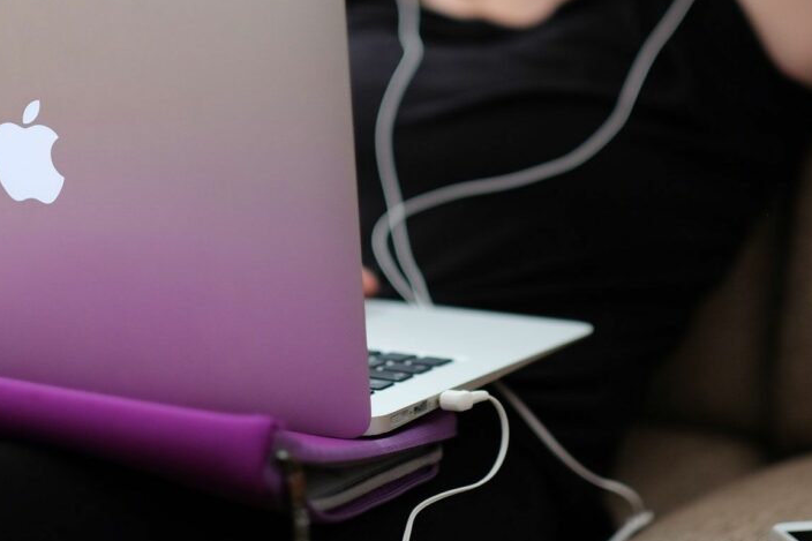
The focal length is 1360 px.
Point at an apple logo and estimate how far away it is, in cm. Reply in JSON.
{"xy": [27, 158], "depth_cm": 76.3}
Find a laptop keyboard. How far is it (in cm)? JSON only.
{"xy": [398, 367], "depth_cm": 87.4}
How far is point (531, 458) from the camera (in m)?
0.976
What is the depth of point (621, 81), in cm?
111.8
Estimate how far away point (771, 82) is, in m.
1.096
